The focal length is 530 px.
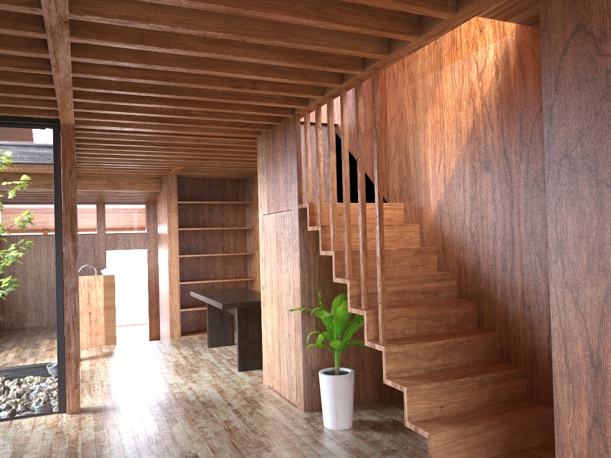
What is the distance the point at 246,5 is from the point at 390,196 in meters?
2.44

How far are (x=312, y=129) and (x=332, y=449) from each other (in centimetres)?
305

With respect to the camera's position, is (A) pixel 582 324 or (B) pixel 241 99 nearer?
(A) pixel 582 324

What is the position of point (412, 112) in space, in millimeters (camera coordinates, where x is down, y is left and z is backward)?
(-926, -757, -4095)

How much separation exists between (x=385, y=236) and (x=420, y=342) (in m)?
1.05

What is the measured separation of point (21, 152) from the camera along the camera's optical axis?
5932mm

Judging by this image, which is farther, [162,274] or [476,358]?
[162,274]

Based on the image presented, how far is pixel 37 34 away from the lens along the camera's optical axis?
2.43 metres

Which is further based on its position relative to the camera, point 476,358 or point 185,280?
point 185,280

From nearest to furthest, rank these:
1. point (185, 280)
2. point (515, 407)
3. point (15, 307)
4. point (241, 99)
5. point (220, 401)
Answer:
point (515, 407) → point (241, 99) → point (220, 401) → point (185, 280) → point (15, 307)

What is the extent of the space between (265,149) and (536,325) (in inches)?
108

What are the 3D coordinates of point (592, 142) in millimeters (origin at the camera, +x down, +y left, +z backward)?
(-294, -911, -1729)

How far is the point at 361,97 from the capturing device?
325 centimetres

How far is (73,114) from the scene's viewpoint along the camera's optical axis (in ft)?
12.8

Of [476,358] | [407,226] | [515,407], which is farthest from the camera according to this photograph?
[407,226]

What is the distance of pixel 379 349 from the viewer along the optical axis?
3.00 m

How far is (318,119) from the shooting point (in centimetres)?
380

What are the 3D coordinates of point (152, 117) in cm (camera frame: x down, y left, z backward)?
(-92, 130, -424)

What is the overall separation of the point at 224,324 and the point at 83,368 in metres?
1.71

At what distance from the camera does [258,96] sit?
12.2ft

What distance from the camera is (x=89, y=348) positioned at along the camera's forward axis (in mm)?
6845

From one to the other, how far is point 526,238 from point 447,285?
2.36 feet

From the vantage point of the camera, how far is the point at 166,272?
7475mm
